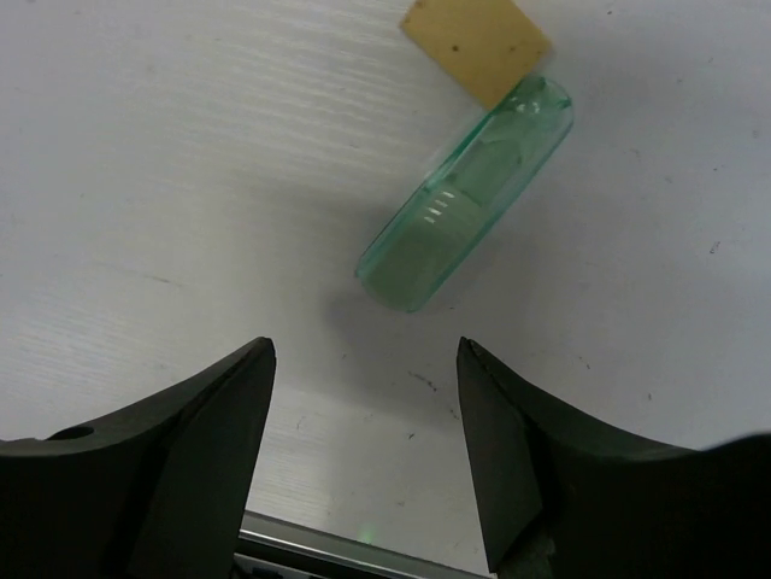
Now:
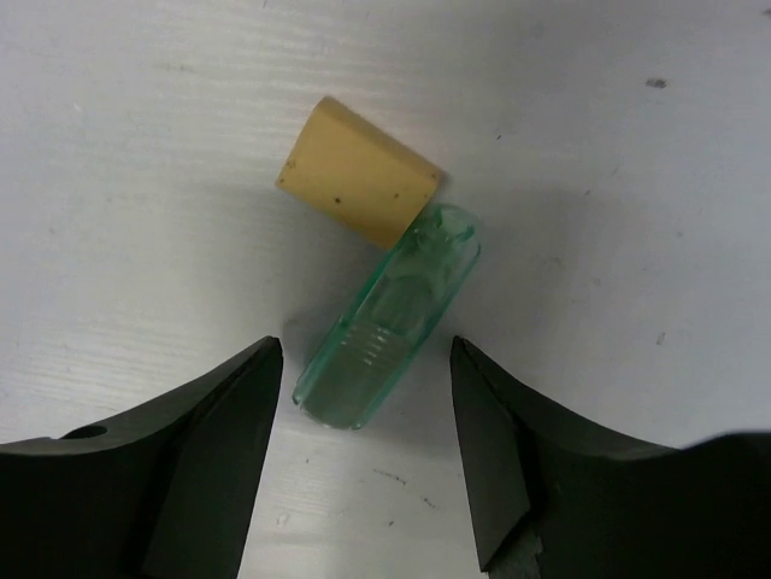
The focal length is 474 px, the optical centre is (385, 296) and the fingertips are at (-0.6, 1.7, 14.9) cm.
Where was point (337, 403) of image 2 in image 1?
[400, 278]
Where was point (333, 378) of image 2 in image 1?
[403, 248]
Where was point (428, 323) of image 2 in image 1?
[508, 196]
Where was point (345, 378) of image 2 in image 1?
[415, 248]
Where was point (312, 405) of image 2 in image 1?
[374, 279]
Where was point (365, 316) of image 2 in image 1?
[450, 182]
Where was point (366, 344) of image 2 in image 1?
[445, 211]
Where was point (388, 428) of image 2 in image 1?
[434, 324]
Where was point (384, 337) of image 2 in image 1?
[463, 206]
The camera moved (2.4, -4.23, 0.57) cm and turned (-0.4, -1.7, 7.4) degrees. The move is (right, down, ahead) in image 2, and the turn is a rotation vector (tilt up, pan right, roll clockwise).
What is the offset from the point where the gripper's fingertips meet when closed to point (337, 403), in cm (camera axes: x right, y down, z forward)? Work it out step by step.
In image 1: (400, 278)
Lens distortion: small
Corrected for the turn = (400, 278) rotated by (0.4, 1.7, -7.4) degrees = (411, 272)
Shift in y = 272 - 403 = -131 px
Pixels from centre = 272 - 296 = -24 px
Depth = (focal length * move down - pixels from centre * move ahead) / shift = (474 * (-4.23) - (-24) * 0.57) / (-131) = (-2005.02 - (-13.68)) / (-131) = -1991.34 / (-131) = 15.2 cm
Right of the camera = (x - centre x) * depth / focal length = (337 - 385) * 15.2 / 474 = -1.5 cm
Down from the camera = (y - centre y) * depth / focal length = (403 - 296) * 15.2 / 474 = 3.4 cm
From the fingertips = (right, down, depth) - fingertips = (-1.5, 3.4, 15.2) - (-0.6, 1.7, 14.9) = (-0.9, 1.7, 0.3) cm
Between the fingers? maybe
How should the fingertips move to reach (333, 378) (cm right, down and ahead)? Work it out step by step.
In image 1: (403, 248)
Lens distortion: small
Corrected for the turn = (403, 248) rotated by (0.4, 1.7, -7.4) degrees = (411, 242)
Shift in y = 242 - 378 = -136 px
Pixels from centre = 242 - 296 = -54 px
Depth = (focal length * move down - pixels from centre * move ahead) / shift = (474 * (-4.23) - (-54) * 0.57) / (-136) = (-2005.02 - (-30.78)) / (-136) = -1974.24 / (-136) = 14.5 cm
Right of the camera = (x - centre x) * depth / focal length = (333 - 385) * 14.5 / 474 = -1.6 cm
Down from the camera = (y - centre y) * depth / focal length = (378 - 296) * 14.5 / 474 = 2.5 cm
From the fingertips = (right, down, depth) - fingertips = (-1.6, 2.5, 14.5) - (-0.6, 1.7, 14.9) = (-1.0, 0.8, -0.4) cm
Between the fingers? yes
